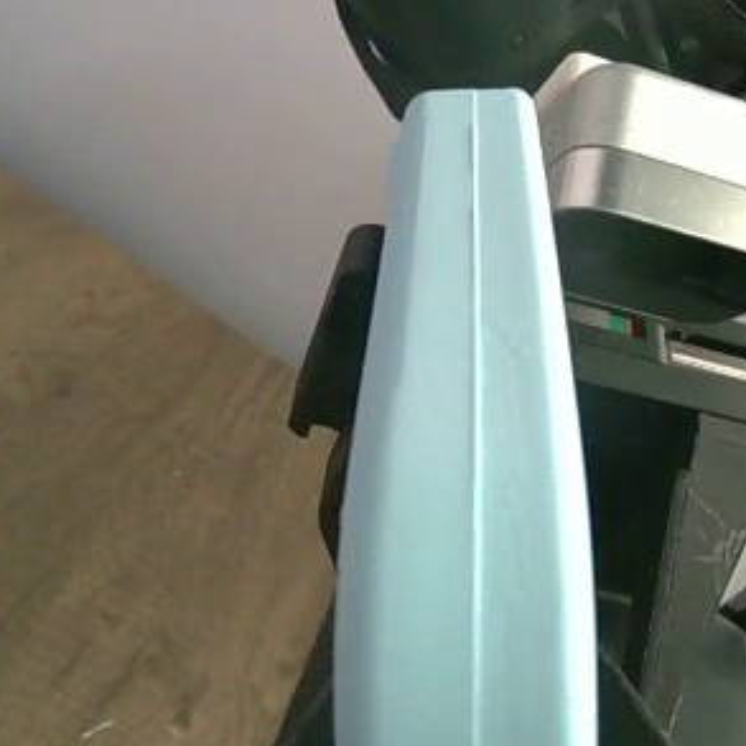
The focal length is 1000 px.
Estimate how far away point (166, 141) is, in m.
0.742
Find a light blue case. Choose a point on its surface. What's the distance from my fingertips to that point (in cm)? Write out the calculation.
Where the fingertips would meet: pixel (474, 698), depth ≈ 9.5 cm
Light blue case: pixel (467, 731), depth ≈ 5.7 cm
Ahead = object depth − fingertip depth = 5.7 − 9.5 = -3.8 cm
Right of the fingertips ≈ -0.1 cm
Down from the fingertips ≈ -1.2 cm
Total distance = √(ahead² + right² + down²) = √((-3.8)² + (-0.1)² + (-1.2)²) = 4.0 cm
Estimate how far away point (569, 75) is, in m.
0.151
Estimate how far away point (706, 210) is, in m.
0.142
